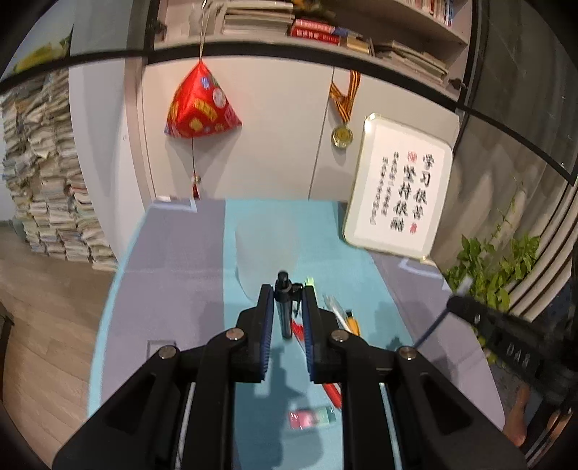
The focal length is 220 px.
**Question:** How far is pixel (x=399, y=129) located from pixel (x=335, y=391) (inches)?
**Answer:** 16

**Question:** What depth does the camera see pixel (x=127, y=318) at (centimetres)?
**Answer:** 22

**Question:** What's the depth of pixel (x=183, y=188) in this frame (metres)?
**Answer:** 0.63

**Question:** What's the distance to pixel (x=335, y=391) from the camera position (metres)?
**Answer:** 0.20

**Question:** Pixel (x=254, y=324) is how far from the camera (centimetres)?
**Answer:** 9

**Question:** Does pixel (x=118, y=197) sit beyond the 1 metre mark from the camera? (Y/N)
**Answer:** N

